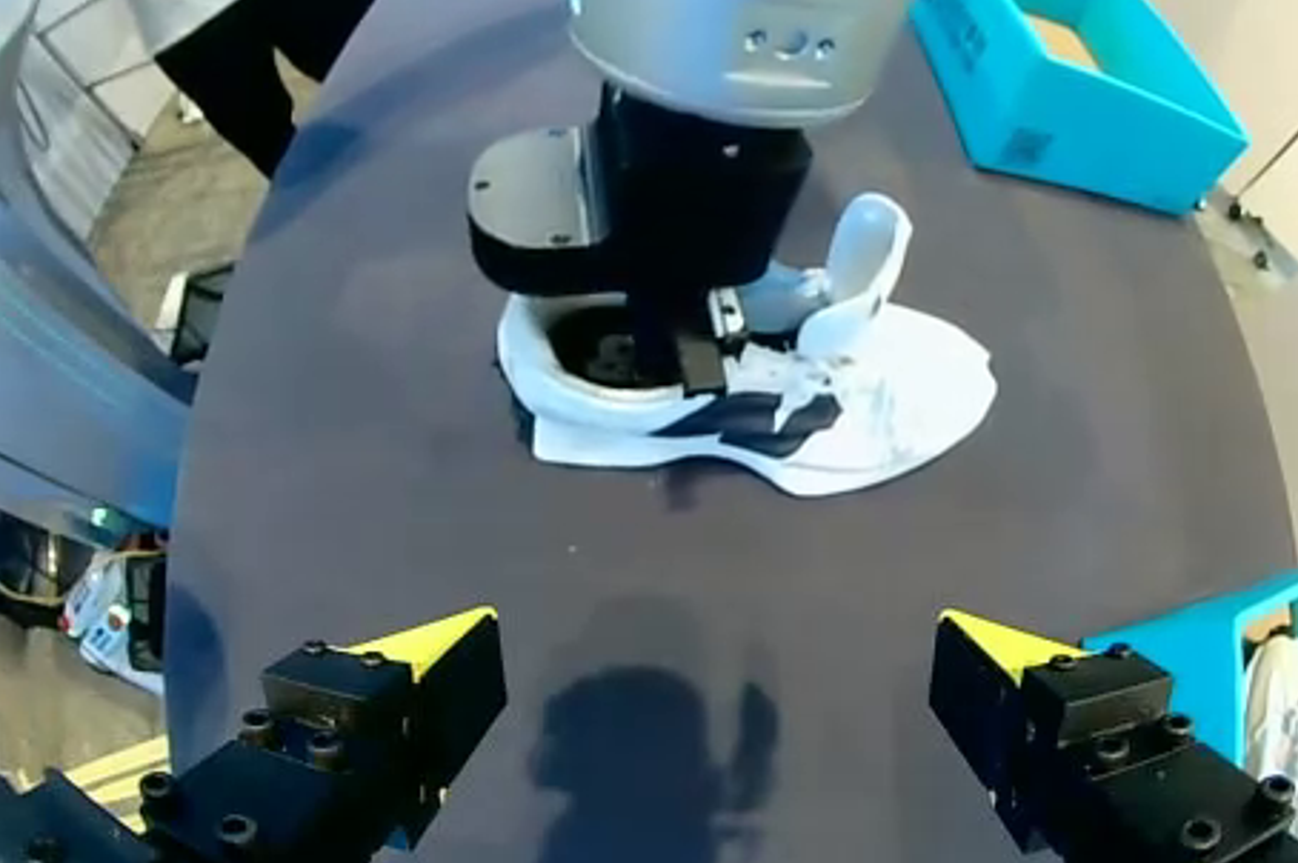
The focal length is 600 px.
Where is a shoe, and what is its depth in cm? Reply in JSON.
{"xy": [847, 407], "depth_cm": 32.8}
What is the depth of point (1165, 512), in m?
0.381
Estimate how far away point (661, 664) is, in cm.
31.4
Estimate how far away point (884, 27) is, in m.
0.128
